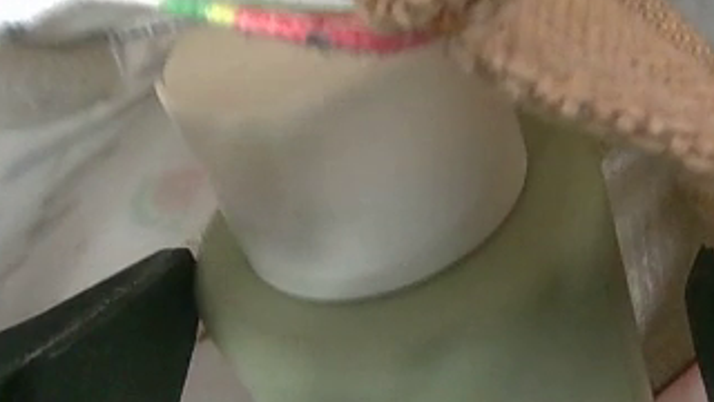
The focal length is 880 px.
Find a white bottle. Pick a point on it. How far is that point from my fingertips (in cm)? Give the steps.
Where the fingertips would meet: pixel (441, 271), depth ≈ 14.9 cm
White bottle: pixel (413, 300), depth ≈ 12.3 cm
Forward = object depth − fingertip depth = 12.3 − 14.9 = -2.6 cm
Right of the fingertips ≈ -0.3 cm
Down from the fingertips ≈ 0.1 cm
Straight-line distance = √(forward² + right² + down²) = √((-2.6)² + (-0.3)² + 0.1²) = 2.6 cm
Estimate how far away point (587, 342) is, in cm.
13.7
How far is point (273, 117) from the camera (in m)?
0.106
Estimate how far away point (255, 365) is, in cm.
12.8
